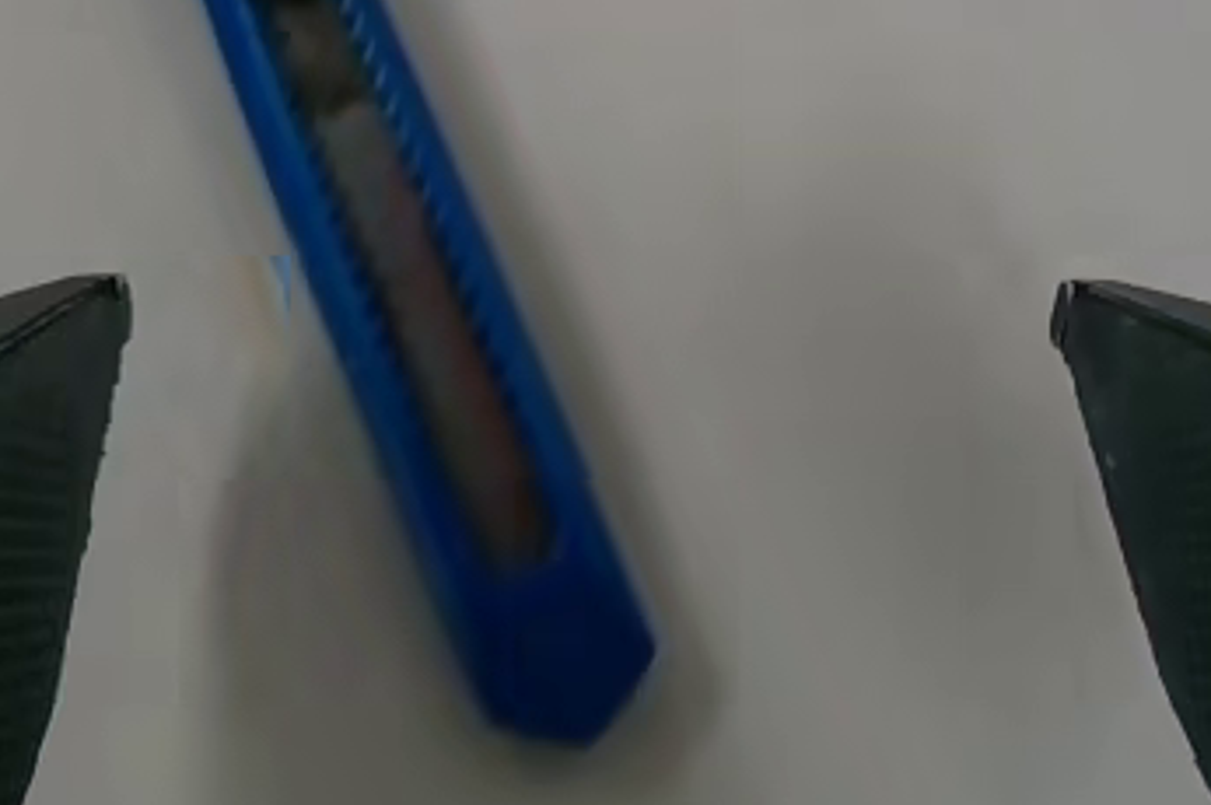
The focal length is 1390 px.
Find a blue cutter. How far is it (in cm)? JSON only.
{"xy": [362, 155], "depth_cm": 12.6}
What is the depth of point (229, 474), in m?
0.117
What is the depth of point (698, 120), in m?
0.131
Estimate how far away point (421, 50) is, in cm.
13.7
